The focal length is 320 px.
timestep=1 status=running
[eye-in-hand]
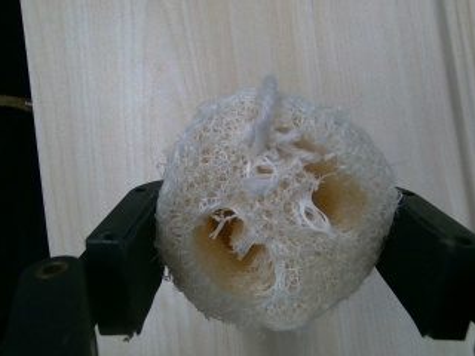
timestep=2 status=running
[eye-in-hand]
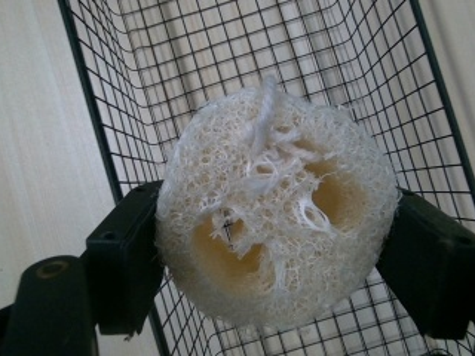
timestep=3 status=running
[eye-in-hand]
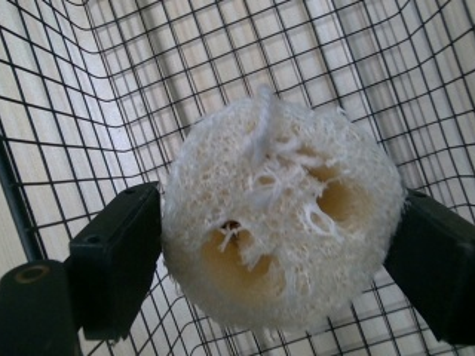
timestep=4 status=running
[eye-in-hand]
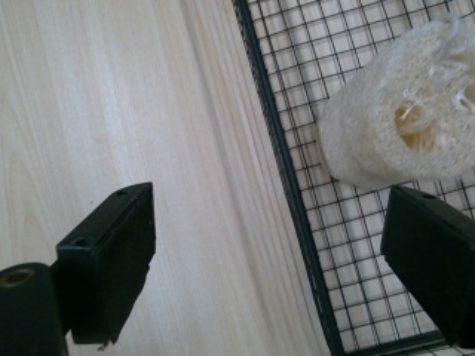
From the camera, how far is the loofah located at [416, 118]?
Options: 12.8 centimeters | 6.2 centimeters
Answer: 12.8 centimeters
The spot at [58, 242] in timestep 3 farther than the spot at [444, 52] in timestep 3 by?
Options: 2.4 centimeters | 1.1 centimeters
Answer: 2.4 centimeters
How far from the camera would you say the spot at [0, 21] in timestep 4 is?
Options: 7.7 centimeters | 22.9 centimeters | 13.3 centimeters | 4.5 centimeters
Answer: 22.9 centimeters
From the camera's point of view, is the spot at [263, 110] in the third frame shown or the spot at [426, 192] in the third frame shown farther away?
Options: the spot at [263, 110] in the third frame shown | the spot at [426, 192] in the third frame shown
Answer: the spot at [426, 192] in the third frame shown
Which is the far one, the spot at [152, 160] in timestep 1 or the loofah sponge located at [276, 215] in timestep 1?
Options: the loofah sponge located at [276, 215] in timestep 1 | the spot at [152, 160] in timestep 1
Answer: the spot at [152, 160] in timestep 1
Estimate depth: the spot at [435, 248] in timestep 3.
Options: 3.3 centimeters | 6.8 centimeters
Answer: 6.8 centimeters
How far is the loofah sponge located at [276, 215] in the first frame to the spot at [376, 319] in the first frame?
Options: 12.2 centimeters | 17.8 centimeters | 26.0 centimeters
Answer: 12.2 centimeters
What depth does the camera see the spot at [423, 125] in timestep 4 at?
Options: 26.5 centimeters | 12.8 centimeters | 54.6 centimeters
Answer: 12.8 centimeters
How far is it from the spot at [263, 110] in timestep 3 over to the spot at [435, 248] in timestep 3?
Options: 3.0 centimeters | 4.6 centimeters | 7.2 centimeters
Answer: 4.6 centimeters
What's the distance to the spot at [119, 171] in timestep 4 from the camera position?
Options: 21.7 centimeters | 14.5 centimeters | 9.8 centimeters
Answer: 21.7 centimeters
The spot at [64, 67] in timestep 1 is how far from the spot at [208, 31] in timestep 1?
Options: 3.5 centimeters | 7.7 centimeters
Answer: 7.7 centimeters
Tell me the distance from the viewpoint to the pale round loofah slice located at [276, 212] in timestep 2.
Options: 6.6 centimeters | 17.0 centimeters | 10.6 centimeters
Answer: 6.6 centimeters
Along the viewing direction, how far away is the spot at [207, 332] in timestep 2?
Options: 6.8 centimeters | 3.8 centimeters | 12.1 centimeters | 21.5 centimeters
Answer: 21.5 centimeters
